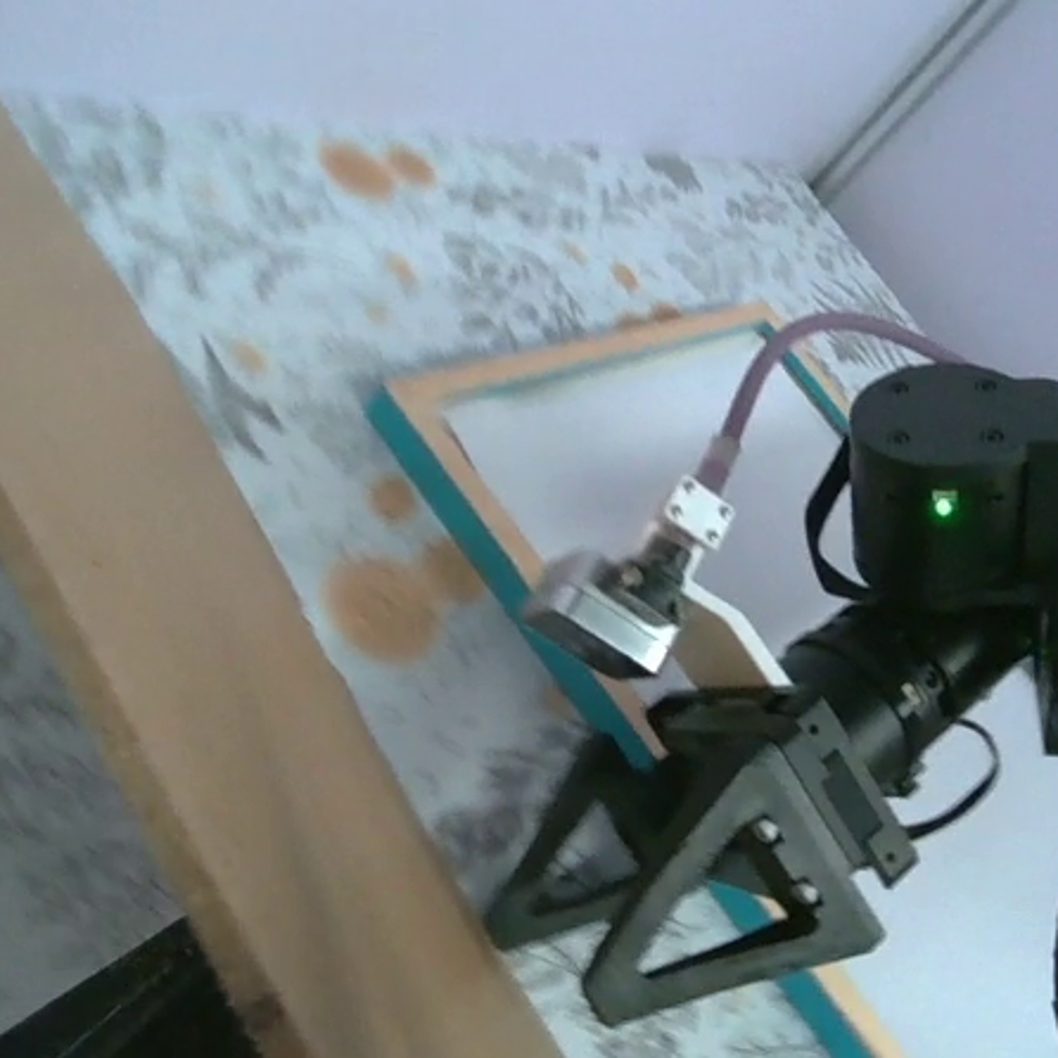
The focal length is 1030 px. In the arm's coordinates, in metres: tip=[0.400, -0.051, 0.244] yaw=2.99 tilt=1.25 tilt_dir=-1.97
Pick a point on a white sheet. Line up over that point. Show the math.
White sheet: at (587, 444)
Where the gripper would land: below the picture
Gap right in the picture ≈ 0.108 m
Gap up in the picture ≈ 0.350 m
Picture right, in the arm's axes = (cos(yaw), sin(yaw)) = (cos(2.99), sin(2.99)) = (-0.989, 0.151)
Picture up, in the arm's axes = (-sin(yaw), cos(yaw)) = (-0.151, -0.989)
Move = gap right × picture right + gap up × picture up = 0.108 × (-0.989, 0.151) + 0.350 × (-0.151, -0.989) = (-0.160, -0.330) m
New position = tip + move = (0.400, -0.051) + (-0.160, -0.330) = (0.240, -0.381) m
Distance to move = √((-0.160)² + (-0.330)²) = 0.367 m
Already lined up (within 0.02 m)? 0.367 ≥ 0.02, so no
